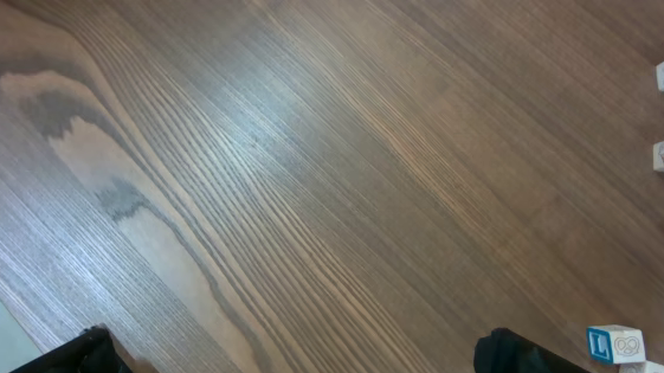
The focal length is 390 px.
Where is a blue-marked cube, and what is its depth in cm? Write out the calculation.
Location: (616, 341)
Opposite edges: (615, 324), (617, 362)
Span in pixels = √((617 − 615)² + (362 − 324)²) = 38 px
True span ≈ 3.6 cm
Depth = focal length × true span / span in pixels = 390 × 3.6 / 38 = 36.9 cm
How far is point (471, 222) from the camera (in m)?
0.405
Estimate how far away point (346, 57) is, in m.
0.430
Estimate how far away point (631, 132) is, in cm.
41.6
